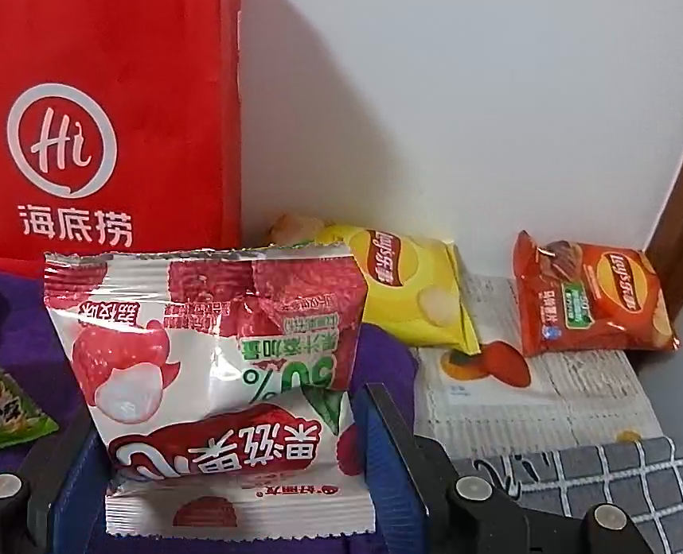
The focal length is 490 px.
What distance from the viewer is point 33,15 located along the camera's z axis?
0.215m

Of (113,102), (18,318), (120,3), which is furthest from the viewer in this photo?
(18,318)

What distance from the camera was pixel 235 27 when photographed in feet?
0.886

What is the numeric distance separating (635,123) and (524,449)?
0.318 metres

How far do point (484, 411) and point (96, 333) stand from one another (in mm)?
321

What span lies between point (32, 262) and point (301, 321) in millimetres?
335

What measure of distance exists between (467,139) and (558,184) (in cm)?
10.9

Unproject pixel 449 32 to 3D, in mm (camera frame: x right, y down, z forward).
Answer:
(93, -189, 349)

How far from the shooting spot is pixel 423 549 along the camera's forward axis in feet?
0.226

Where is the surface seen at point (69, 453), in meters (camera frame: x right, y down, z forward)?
(-0.050, 0.034, 0.078)

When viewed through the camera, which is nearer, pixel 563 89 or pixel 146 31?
pixel 146 31

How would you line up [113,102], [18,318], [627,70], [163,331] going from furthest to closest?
[627,70] > [18,318] > [113,102] > [163,331]

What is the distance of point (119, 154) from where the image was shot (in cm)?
27.8

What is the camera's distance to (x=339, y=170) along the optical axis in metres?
0.418

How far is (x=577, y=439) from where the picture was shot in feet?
1.113

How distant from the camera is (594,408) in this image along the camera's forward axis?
0.367 metres

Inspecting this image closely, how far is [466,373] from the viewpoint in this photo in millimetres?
380

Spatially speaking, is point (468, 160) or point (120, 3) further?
point (468, 160)

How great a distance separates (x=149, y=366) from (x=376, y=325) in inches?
11.55

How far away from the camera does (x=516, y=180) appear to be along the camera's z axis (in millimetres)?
435

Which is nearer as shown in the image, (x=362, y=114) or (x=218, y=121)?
(x=218, y=121)

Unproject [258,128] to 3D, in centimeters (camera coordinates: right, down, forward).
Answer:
(-6.6, -12.3, 38.8)

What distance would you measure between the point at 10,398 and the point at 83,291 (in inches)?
9.03
